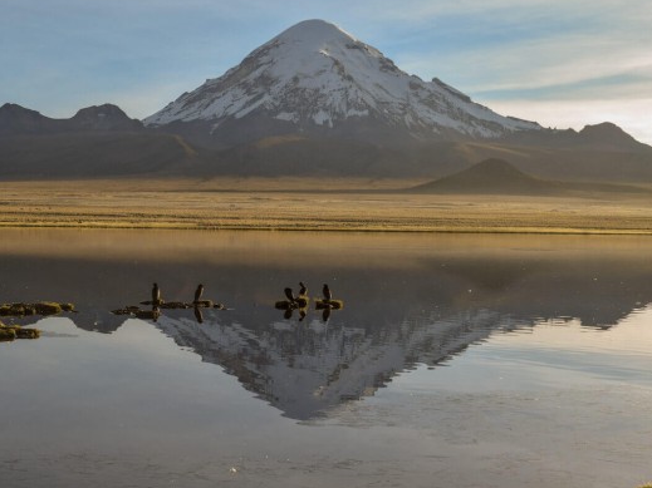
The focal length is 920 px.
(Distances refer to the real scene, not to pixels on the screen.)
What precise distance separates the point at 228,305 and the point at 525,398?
653 inches

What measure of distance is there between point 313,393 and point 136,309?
1345 centimetres

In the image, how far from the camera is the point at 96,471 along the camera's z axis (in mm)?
14624

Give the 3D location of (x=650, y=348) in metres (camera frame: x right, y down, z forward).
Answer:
(9.58, 3.08, 27.49)

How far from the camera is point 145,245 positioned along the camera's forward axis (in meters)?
61.5

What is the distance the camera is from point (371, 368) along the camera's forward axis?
77.7ft

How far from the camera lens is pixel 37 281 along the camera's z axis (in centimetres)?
4046

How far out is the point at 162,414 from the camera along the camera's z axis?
59.9ft

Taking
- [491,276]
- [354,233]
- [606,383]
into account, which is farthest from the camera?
[354,233]

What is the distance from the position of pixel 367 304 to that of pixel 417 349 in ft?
32.1

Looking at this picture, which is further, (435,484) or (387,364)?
(387,364)

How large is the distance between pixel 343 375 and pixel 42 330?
10588mm

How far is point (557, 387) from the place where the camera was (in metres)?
21.7

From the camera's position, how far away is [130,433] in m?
16.8

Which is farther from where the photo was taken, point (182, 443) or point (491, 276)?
point (491, 276)

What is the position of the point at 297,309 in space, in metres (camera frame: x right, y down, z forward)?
(-1.08, 2.43, 34.40)

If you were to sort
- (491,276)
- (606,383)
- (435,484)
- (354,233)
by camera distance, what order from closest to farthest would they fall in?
(435,484) < (606,383) < (491,276) < (354,233)

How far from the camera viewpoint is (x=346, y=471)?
14934mm

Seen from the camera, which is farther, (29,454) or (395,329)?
(395,329)

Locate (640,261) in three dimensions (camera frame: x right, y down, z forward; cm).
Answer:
(2003, 112, 5919)

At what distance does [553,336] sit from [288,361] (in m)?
9.46

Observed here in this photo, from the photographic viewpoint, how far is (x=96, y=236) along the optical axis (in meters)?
68.7

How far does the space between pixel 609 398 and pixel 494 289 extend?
21.9m
